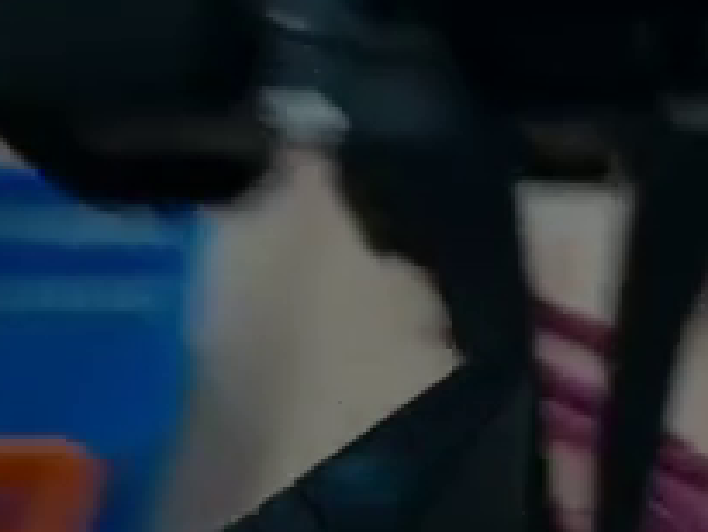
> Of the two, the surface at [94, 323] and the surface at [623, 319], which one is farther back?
the surface at [94, 323]
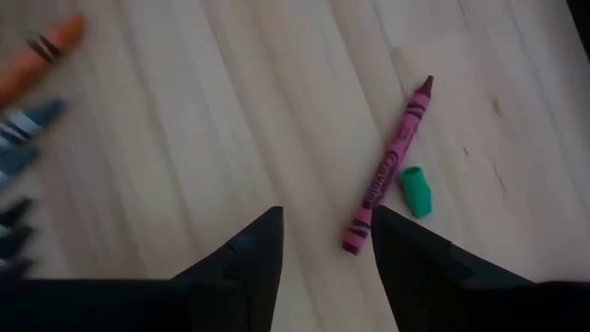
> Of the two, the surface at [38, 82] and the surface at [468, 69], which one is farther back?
the surface at [468, 69]
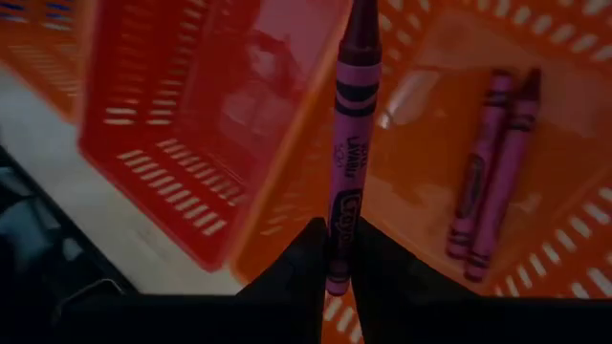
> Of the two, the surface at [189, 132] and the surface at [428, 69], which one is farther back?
the surface at [189, 132]
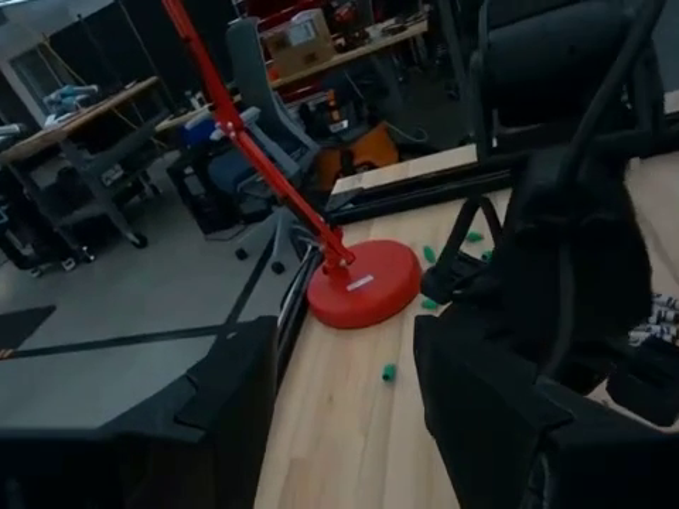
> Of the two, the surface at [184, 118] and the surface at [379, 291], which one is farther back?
the surface at [184, 118]
